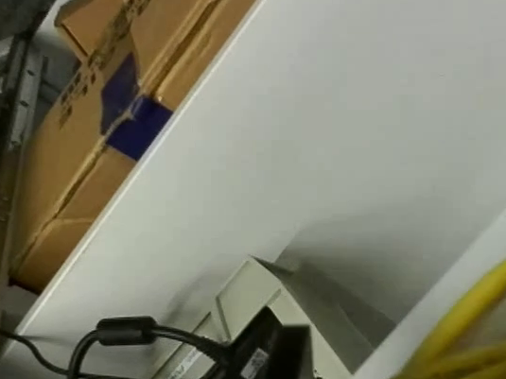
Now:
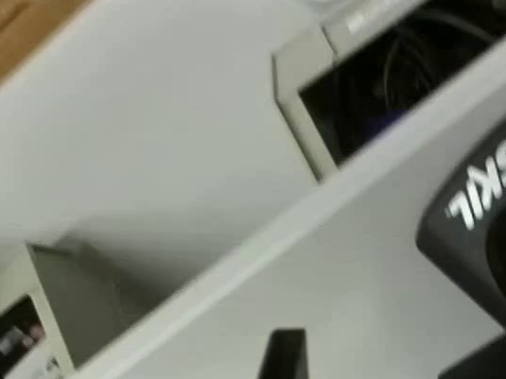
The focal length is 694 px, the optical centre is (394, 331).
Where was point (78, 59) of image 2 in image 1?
[287, 18]
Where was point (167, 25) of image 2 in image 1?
out of view
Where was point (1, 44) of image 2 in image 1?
[189, 56]
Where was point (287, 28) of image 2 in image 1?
out of view
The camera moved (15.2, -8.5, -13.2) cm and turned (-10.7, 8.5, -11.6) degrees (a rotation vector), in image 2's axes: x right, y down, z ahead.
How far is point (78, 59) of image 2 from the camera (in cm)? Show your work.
Match in image 1: (287, 18)
Lens distortion: small
Without the rotation = (287, 18) rotated by (10.7, -8.5, 11.6) degrees = (250, -196)
Disparity in y = -196 - 59 = -255 px
Pixels from centre = -196 - 331 = -527 px
Depth = (focal length · move down - pixels from centre · move ahead) / disparity = (694 · (-8.5) - (-527) · (-13.2)) / (-255) = (-5899 - 6956.4) / (-255) = -12855.4 / (-255) = 50.4 cm
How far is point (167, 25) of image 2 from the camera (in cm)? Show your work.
Match in image 1: out of view, so can't triangulate
Depth by eye ≈ 50.8 cm
